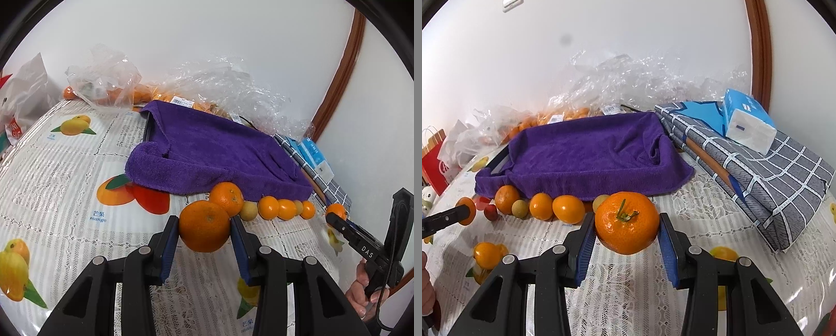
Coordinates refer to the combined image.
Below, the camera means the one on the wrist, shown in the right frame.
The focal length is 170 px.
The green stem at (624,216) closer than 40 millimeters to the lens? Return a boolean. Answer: false
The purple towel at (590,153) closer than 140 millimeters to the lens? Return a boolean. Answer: false
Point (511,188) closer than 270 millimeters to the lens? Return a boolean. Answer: true
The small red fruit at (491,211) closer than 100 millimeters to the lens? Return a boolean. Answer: false
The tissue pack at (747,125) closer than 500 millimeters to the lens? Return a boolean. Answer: true
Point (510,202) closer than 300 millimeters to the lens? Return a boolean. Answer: true
